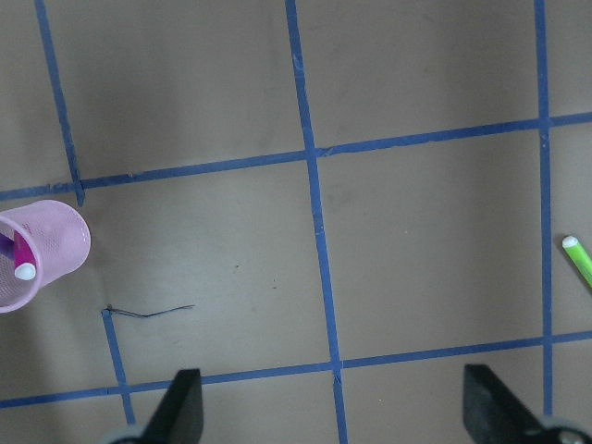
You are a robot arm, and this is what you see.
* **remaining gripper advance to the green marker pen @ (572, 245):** 29 cm
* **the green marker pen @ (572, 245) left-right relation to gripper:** right
